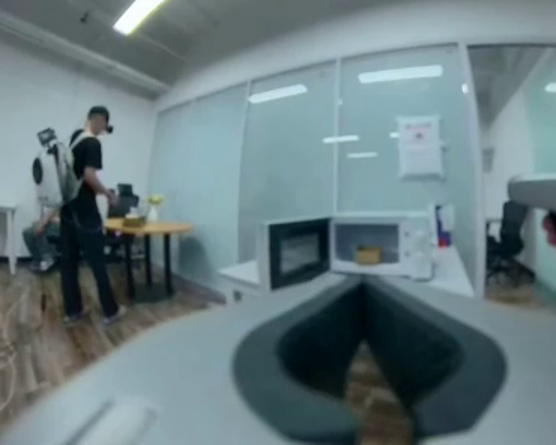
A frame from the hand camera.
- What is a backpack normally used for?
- It is used for carrying things on a person's back.
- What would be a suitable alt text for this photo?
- A wide-angle view past a dark gripper in an office, with an open appliance by a frosted glass wall and a person in dark clothes standing at the left.
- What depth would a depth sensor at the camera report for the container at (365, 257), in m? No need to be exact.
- 0.9 meters.
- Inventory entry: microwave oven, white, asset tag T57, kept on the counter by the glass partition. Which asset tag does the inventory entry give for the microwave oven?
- Asset tag T57.
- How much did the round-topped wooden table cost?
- The photo can't show what the table cost, so I can't tell.
